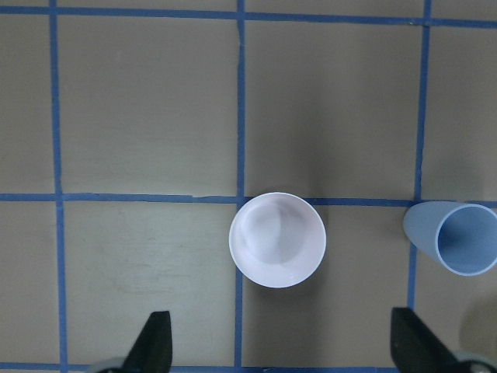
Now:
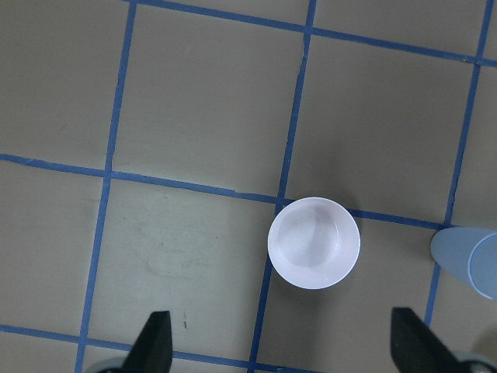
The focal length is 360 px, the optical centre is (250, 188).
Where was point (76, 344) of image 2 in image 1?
[58, 371]
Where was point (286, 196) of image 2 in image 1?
[245, 194]
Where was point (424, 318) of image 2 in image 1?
[406, 299]
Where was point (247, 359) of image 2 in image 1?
[232, 364]
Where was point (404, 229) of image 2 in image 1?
[373, 211]
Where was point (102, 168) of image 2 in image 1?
[53, 191]
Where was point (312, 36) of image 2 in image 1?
[246, 21]
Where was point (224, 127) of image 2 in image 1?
[170, 132]
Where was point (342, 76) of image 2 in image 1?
[285, 60]
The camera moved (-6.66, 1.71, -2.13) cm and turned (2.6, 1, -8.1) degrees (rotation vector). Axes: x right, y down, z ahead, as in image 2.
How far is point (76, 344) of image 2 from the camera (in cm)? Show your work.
In image 1: (58, 371)
Lens distortion: small
Without the rotation = (58, 371) rotated by (-2.6, -1, 8.1) degrees = (19, 363)
Disparity in x = 19 - 76 = -57 px
Pixels from centre = 19 - 250 = -231 px
Depth = (focal length × move right - pixels from centre × move ahead) / disparity = (360 × (-6.66) - (-231) × (-2.13)) / (-57) = (-2397.6 - 492.03) / (-57) = -2889.63 / (-57) = 50.7 cm
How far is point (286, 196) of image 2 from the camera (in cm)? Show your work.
In image 1: (245, 194)
Lens distortion: small
Without the rotation = (245, 194) rotated by (-2.6, -1, 8.1) degrees = (237, 209)
Disparity in x = 237 - 286 = -49 px
Pixels from centre = 237 - 250 = -13 px
Depth = (focal length × move right - pixels from centre × move ahead) / disparity = (360 × (-6.66) - (-13) × (-2.13)) / (-49) = (-2397.6 - 27.69) / (-49) = -2425.29 / (-49) = 49.5 cm
